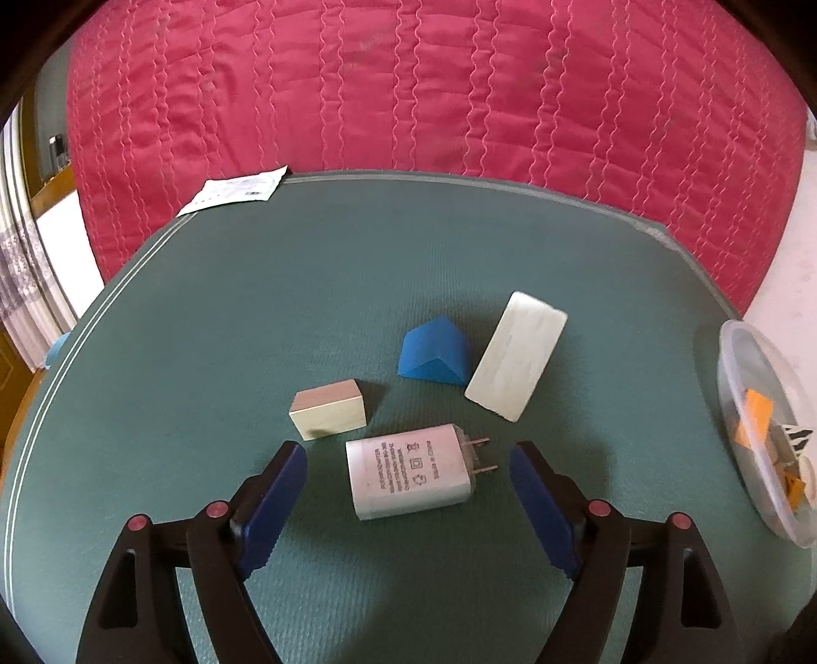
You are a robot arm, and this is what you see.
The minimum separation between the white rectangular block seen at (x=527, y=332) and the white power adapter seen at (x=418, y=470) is 3 centimeters.
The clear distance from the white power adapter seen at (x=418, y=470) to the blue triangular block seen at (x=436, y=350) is 4 centimeters.
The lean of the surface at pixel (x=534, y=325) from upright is 46 deg.
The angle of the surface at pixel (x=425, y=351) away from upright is 47 deg.
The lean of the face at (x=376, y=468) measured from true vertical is 89 deg.
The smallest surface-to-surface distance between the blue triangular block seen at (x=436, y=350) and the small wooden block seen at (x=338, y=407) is 3 centimeters.
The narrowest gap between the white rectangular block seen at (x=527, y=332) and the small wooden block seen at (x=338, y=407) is 5 centimeters.
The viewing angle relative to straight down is 45 deg.
